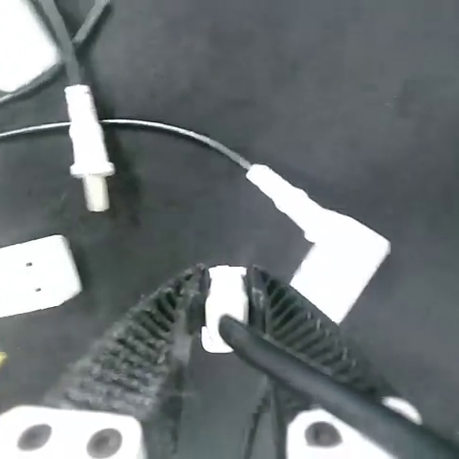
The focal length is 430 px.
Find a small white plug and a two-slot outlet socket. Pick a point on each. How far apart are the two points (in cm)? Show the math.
Small white plug: pixel (227, 297), depth ≈ 12.0 cm
Two-slot outlet socket: pixel (15, 278), depth ≈ 19.6 cm
Gap in the image plane ≈ 9.9 cm
Depth gap = 19.6 − 12.0 = 7.6 cm
Total distance = √(gap in the image plane² + depth gap²) = √(9.9² + 7.6²) = 12.5 cm
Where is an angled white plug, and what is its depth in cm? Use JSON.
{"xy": [337, 258], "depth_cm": 16.8}
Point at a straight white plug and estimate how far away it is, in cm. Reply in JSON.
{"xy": [83, 144], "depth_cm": 18.0}
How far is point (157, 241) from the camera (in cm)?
20.0
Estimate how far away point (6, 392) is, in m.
0.219
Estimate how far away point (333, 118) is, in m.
0.185
